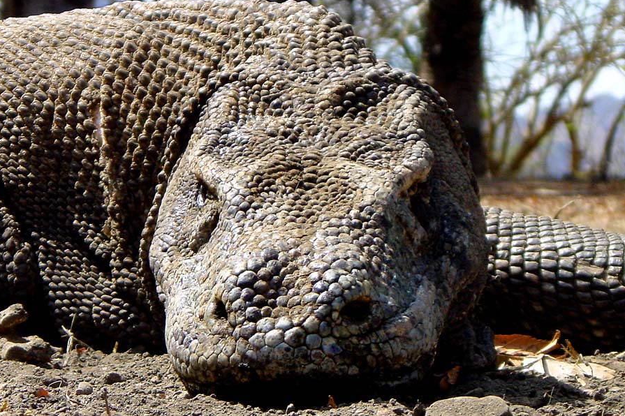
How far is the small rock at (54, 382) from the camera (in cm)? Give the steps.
Endpoints: (41, 382), (67, 382)
True span ≈ 7.9 cm
Span in pixels = 67 - 41 = 26 px
Focal length ≈ 900 px
Distance from the camera = focal length × true span / span in pixels = 900 × 7.9 / 26 = 273.5 cm
